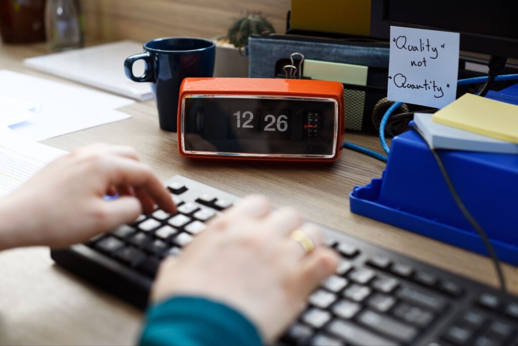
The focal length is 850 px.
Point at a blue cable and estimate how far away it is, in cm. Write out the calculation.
Location: (364, 151)
Opposite edges: (343, 143), (387, 159)
Size in the image = √((387 - 343)² + (159 - 143)²) = 47 px
True size ≈ 5.2 cm
Distance from the camera = focal length · true size / size in the image = 850 · 5.2 / 47 = 94.0 cm
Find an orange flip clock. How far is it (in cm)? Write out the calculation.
Location: (261, 120)
Opposite edges: (179, 118), (344, 121)
Size in the image = √((344 - 179)² + (121 - 118)²) = 165 px
True size ≈ 17.4 cm
Distance from the camera = focal length · true size / size in the image = 850 · 17.4 / 165 = 89.6 cm
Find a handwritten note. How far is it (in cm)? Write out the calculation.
Location: (423, 67)
Opposite edges: (418, 29), (428, 106)
Size in the image = √((428 - 418)² + (106 - 29)²) = 78 px
True size ≈ 8.0 cm
Distance from the camera = focal length · true size / size in the image = 850 · 8.0 / 78 = 87.2 cm
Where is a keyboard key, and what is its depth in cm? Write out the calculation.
Location: (422, 299)
Opposite edges: (396, 291), (445, 305)
Size in the image = √((445 - 396)² + (305 - 291)²) = 51 px
True size ≈ 4.0 cm
Distance from the camera = focal length · true size / size in the image = 850 · 4.0 / 51 = 66.7 cm
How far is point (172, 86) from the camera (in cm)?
99.0
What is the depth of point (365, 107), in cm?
98.2
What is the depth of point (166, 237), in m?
0.73
